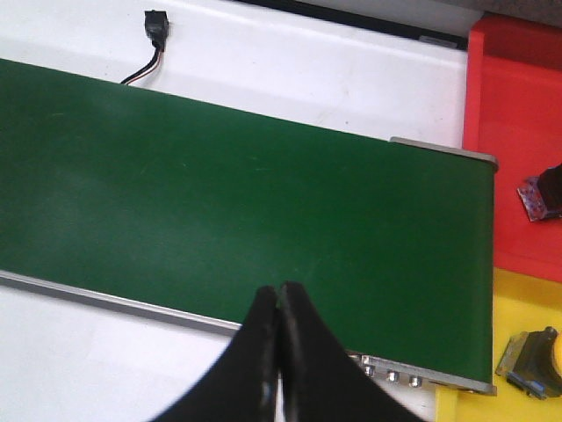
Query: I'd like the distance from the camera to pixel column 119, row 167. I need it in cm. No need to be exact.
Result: Around 29 centimetres
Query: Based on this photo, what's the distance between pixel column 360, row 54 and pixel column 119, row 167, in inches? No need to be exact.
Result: Around 10 inches
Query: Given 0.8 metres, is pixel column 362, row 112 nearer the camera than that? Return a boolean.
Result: True
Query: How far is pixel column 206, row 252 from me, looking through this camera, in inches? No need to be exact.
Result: Around 11 inches
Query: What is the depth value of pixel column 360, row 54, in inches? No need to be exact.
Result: Around 17 inches
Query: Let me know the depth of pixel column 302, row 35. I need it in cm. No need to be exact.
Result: Around 44 centimetres
